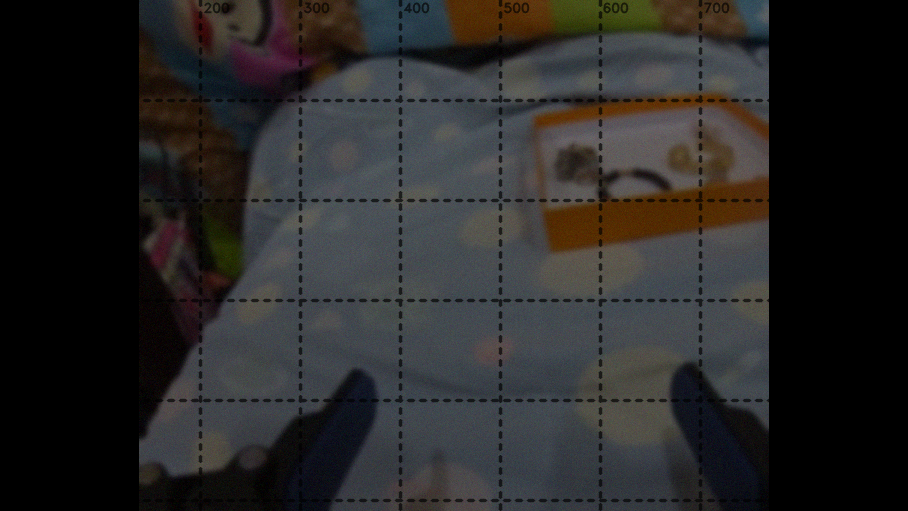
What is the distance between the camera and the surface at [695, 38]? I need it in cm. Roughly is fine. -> ~45 centimeters
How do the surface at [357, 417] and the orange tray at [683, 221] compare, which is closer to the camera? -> the surface at [357, 417]
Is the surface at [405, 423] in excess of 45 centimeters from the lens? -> no
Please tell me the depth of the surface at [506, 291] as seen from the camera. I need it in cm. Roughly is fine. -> ~24 centimeters
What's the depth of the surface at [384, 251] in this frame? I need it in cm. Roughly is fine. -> ~32 centimeters
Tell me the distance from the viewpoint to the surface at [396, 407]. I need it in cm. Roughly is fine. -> ~19 centimeters
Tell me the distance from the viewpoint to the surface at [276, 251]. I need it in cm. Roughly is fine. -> ~38 centimeters
